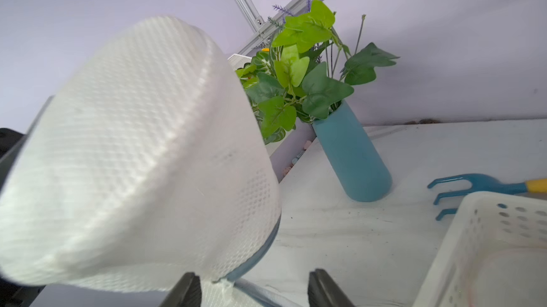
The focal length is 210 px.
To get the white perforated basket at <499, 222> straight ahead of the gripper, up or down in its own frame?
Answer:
down
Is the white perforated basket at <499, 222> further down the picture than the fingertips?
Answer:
no
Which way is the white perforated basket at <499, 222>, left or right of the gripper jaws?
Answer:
right
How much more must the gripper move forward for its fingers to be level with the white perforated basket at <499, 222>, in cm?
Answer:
15 centimeters
